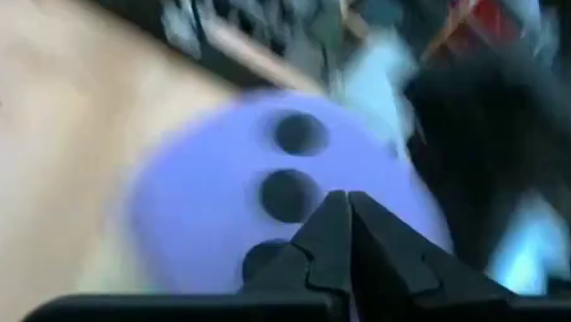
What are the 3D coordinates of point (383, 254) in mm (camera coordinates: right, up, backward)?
(17, -16, -72)

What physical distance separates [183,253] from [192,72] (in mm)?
441

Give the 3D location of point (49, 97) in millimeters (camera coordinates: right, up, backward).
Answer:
(-197, 53, -355)

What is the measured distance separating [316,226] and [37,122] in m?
0.323

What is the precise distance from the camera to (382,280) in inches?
2.88

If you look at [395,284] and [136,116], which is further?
[136,116]

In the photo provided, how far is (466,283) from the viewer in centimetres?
6.0

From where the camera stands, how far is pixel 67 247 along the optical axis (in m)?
0.281

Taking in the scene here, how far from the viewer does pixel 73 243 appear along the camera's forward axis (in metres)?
0.285

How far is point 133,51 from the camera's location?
1.566 feet

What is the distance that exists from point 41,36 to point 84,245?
229mm

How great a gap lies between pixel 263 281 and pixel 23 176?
29.1cm

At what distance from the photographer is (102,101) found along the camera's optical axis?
1.286 ft

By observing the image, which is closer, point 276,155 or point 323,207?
point 323,207

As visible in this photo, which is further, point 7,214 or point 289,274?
point 7,214

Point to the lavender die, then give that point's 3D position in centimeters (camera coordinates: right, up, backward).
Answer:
(266, 182), at (-0.5, -0.6, -12.1)

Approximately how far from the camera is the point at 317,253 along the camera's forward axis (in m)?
0.071

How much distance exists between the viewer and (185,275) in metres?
0.118
